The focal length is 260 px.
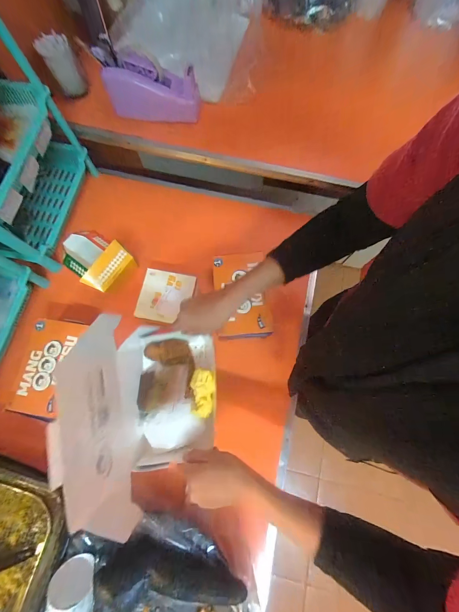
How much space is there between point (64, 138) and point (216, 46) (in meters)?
0.54

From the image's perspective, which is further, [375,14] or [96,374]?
[375,14]

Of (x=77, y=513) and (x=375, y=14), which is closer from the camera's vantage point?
(x=77, y=513)

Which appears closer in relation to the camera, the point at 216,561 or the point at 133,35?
the point at 216,561

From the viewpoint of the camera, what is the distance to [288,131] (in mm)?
1096

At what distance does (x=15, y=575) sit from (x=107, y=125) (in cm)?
97.2

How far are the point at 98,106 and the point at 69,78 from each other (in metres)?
0.07

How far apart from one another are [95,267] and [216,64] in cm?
82.3

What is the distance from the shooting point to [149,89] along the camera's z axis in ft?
1.72

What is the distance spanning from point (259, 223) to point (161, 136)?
357mm

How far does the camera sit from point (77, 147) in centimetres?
60.9

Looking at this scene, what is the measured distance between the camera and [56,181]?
2.095 ft

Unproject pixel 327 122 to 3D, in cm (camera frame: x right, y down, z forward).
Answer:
(41.2, -77.1, 107.4)

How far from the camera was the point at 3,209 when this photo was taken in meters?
0.45

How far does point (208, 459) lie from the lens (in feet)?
1.15

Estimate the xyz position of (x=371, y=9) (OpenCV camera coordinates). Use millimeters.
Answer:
(374, -781, 674)

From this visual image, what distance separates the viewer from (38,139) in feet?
1.62

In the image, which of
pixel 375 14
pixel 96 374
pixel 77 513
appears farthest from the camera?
pixel 375 14

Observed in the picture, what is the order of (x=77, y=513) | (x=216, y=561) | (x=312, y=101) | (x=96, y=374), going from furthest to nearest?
(x=312, y=101) > (x=216, y=561) > (x=96, y=374) > (x=77, y=513)

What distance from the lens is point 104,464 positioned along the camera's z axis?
1.044 feet

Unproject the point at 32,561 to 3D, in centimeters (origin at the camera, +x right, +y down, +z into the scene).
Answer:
(-34.0, 44.0, 44.1)

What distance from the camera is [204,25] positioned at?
2.216 feet

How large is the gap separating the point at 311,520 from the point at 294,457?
0.16 meters
